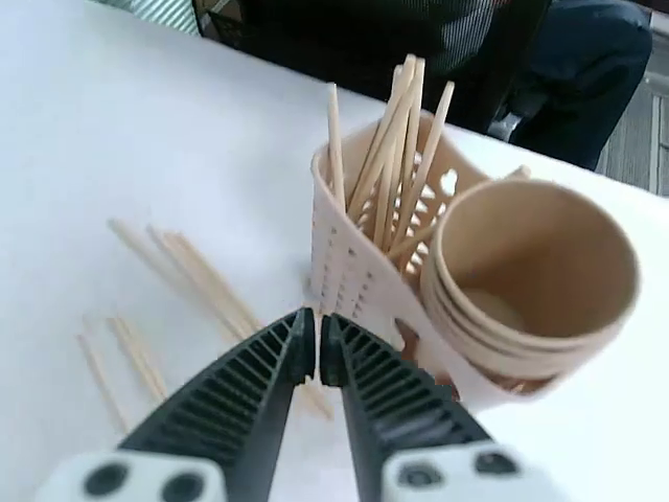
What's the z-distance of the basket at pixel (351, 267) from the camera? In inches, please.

9.1 inches

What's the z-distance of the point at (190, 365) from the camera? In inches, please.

12.7 inches

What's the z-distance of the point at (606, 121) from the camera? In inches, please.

26.9 inches

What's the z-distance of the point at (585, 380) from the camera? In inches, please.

13.9 inches

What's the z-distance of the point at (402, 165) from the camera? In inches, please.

9.9 inches

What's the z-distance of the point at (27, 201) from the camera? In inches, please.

14.4 inches

